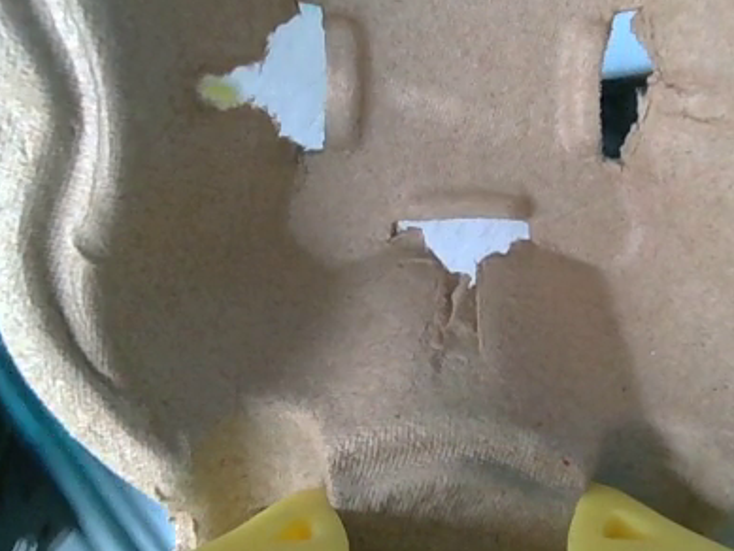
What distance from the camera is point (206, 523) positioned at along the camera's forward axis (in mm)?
94

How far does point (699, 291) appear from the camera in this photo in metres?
0.090

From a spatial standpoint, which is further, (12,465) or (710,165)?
(12,465)

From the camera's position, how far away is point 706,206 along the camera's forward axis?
3.48 inches

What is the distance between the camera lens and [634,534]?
77 mm

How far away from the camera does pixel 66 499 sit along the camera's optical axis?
53.1 cm

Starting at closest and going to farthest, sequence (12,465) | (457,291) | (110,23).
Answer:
(110,23)
(457,291)
(12,465)

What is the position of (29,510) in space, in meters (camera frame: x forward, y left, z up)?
(0.537, 0.231, -0.161)

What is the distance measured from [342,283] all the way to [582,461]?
0.131ft

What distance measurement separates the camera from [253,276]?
0.330ft

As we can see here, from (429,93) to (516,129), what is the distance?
0.044 ft

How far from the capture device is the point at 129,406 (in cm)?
8.8

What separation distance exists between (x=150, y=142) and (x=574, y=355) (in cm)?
5.8

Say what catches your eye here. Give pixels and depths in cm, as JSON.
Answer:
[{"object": "pulp carrier", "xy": [448, 178], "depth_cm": 10.6}]

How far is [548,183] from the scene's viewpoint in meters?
0.104

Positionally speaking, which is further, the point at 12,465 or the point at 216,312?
the point at 12,465

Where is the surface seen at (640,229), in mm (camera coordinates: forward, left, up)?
(98, -38, 6)

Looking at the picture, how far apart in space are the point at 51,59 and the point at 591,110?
0.068m
